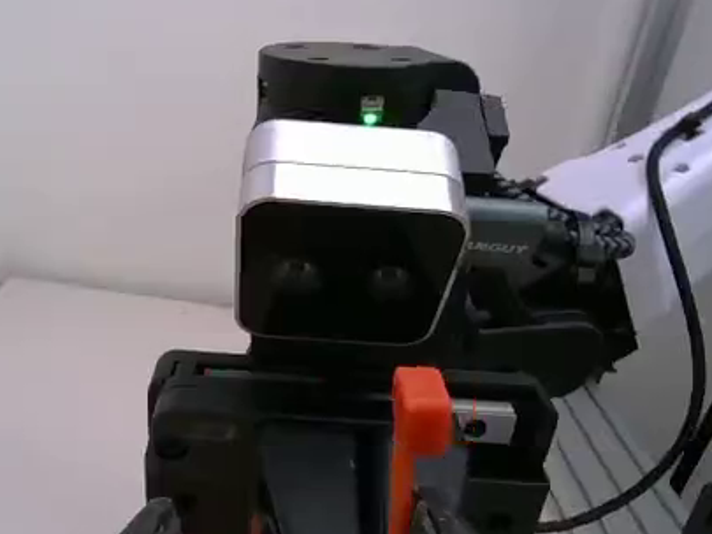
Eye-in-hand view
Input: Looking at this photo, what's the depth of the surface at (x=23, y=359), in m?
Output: I'd estimate 0.760 m.
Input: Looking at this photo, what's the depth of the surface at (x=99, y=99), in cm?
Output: About 86.3 cm.
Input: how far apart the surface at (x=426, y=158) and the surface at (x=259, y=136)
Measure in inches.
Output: ~1.3 in
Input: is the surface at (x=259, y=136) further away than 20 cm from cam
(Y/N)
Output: N
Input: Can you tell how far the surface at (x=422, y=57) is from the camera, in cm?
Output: Looks like 23.2 cm.
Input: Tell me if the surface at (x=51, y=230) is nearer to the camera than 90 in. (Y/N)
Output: Y
